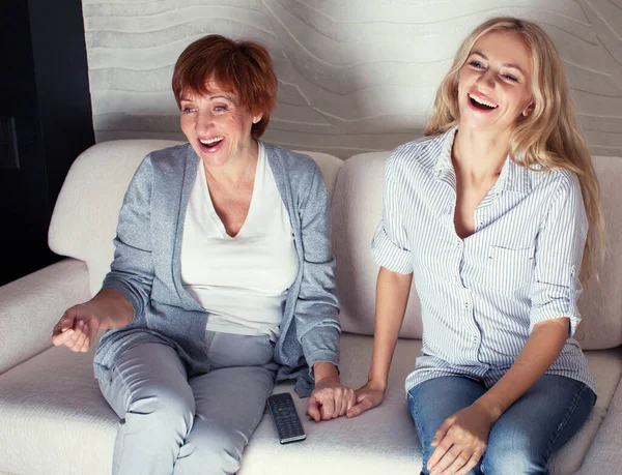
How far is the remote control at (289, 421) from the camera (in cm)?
159.5
